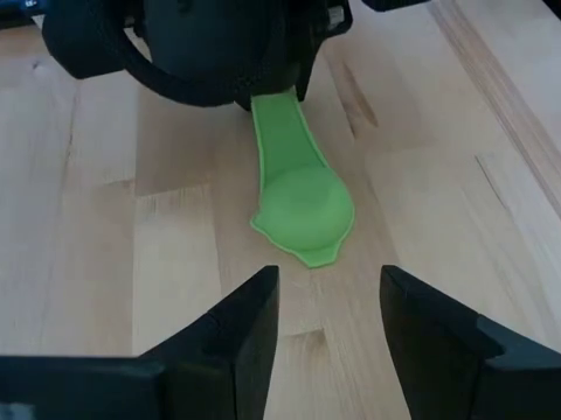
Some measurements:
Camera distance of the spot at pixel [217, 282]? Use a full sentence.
Relative to the camera, the spot at pixel [217, 282] sits at a depth of 20.2 centimetres.
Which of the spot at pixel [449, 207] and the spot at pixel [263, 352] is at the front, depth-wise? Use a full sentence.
In the comparison between the spot at pixel [449, 207] and the spot at pixel [263, 352], the closer to the camera is the spot at pixel [263, 352].
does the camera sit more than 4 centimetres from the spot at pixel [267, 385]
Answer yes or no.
Yes
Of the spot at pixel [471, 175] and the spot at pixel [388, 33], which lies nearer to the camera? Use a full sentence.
For the spot at pixel [471, 175] versus the spot at pixel [388, 33], closer to the camera is the spot at pixel [471, 175].
